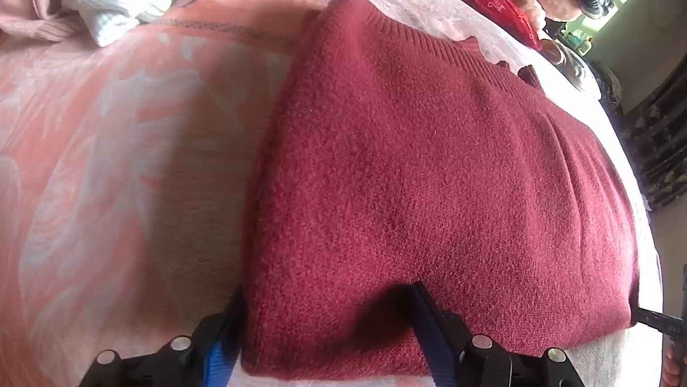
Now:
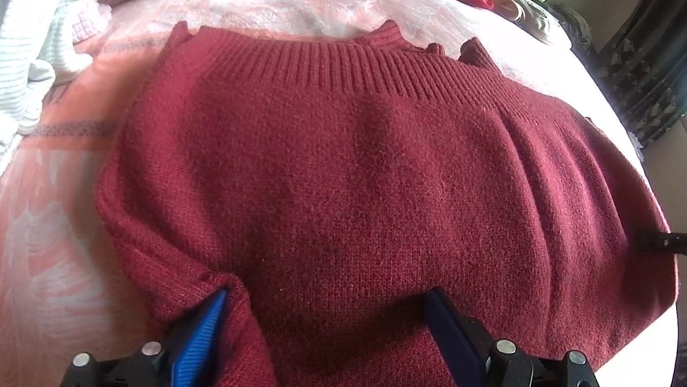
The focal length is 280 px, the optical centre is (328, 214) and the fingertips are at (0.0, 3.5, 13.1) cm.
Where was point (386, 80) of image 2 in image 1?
[480, 72]
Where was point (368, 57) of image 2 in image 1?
[466, 54]
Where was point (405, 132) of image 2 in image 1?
[498, 102]
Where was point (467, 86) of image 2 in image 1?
[527, 94]
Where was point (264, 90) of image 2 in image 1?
[412, 47]
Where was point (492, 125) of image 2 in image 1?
[544, 121]
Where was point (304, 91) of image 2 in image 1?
[436, 58]
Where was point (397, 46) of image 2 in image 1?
[479, 56]
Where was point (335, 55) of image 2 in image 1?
[446, 45]
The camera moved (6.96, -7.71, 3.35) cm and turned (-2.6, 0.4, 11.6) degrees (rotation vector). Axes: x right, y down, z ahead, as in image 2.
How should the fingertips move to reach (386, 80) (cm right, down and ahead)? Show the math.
In image 1: (480, 72)
Lens distortion: too large to triangulate
Depth by eye: about 15.9 cm
Right of the camera: about 3.6 cm
Down from the camera: about -8.4 cm
From the fingertips = (right, down, depth) - fingertips = (3.6, -8.4, 15.9) - (0.0, 3.5, 13.1) = (3.6, -11.9, 2.8) cm
If I closed now, would that point be between the fingertips? no
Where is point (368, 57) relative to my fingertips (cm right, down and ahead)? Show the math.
In image 1: (466, 54)
Lens distortion: too large to triangulate
Depth by eye: about 17.0 cm
Right of the camera: about 2.8 cm
Down from the camera: about -10.9 cm
From the fingertips = (right, down, depth) - fingertips = (2.8, -10.9, 17.0) - (0.0, 3.5, 13.1) = (2.8, -14.4, 3.9) cm
If I closed now, would that point be between the fingertips? no
